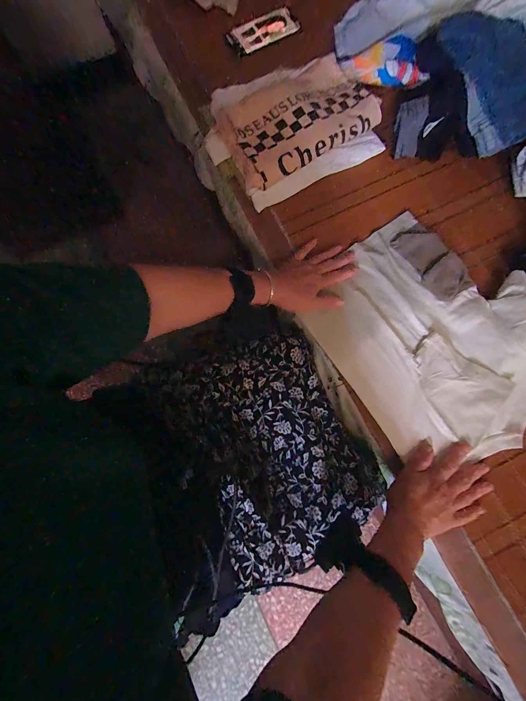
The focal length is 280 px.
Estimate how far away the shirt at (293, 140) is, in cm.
52.2
